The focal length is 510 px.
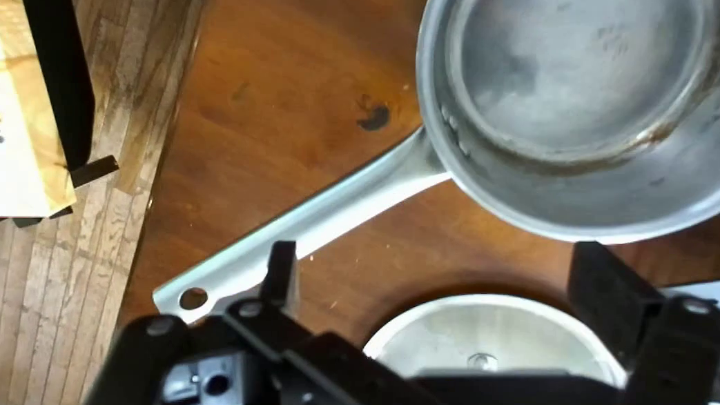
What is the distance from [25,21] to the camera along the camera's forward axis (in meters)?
0.319

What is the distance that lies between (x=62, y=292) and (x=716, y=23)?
1518mm

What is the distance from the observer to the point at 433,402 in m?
0.077

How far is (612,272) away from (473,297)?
0.199 metres

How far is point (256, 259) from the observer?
0.236 meters

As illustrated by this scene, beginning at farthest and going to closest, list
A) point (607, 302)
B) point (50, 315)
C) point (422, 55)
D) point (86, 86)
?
point (50, 315) → point (86, 86) → point (422, 55) → point (607, 302)

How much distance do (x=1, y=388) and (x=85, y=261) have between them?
2.036ft

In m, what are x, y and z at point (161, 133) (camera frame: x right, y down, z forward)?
(-0.455, -0.159, 1.147)

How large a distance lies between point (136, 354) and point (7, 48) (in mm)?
301

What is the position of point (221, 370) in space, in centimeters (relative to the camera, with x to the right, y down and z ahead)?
(-3.1, 3.8, 11.2)

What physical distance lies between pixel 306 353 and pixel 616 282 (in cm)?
9.0

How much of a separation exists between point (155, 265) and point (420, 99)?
0.251 m

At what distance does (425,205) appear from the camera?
318 mm

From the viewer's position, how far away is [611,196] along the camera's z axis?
25.2cm

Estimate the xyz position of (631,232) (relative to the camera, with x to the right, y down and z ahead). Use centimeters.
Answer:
(11.6, 1.3, 22.2)

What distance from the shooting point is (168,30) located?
1059 millimetres

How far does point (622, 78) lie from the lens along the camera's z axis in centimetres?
27.1

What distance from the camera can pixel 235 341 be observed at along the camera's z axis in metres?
0.108

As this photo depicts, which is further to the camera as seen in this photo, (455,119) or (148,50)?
(148,50)

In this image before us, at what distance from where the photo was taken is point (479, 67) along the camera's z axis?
10.75 inches

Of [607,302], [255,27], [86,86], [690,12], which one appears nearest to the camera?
[607,302]

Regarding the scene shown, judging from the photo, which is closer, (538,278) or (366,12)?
(366,12)

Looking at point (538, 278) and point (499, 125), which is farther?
point (538, 278)
